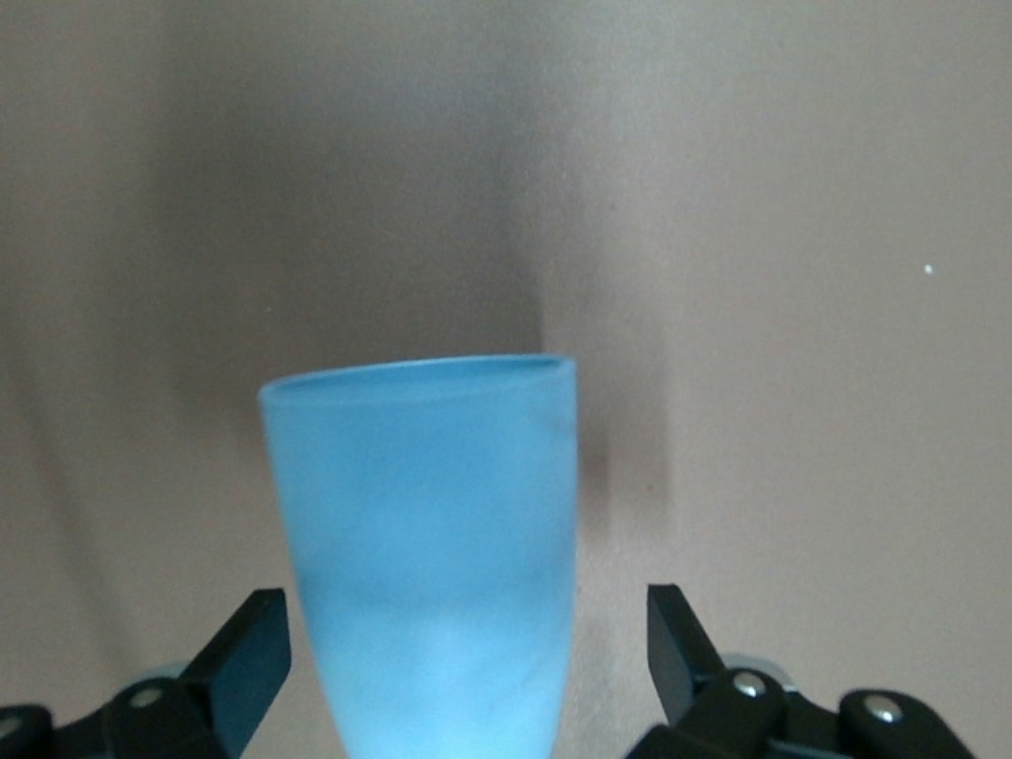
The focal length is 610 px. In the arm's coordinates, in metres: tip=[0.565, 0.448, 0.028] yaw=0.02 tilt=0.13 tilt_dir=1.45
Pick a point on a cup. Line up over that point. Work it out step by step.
Cup: at (419, 536)
Going straight down, the gripper lands at: (469, 604)
Gap right in the image ≈ -0.008 m
Gap up in the image ≈ 0.027 m
Image right, in the arm's axes = (cos(yaw), sin(yaw)) = (cos(0.02), sin(0.02)) = (1.000, 0.020)
Image up, in the arm's axes = (-sin(yaw), cos(yaw)) = (-0.020, 1.000)
Move = gap right · image right + gap up · image up = -0.008 · (1.000, 0.020) + 0.027 · (-0.020, 1.000) = (-0.009, 0.027) m
Goal = tip + move = (0.565, 0.448) + (-0.009, 0.027) = (0.556, 0.475) m
Distance to move = √((-0.009)² + 0.027²) = 0.028 m
Lined up before the move (within 0.02 m)? 0.028 ≥ 0.02, so no
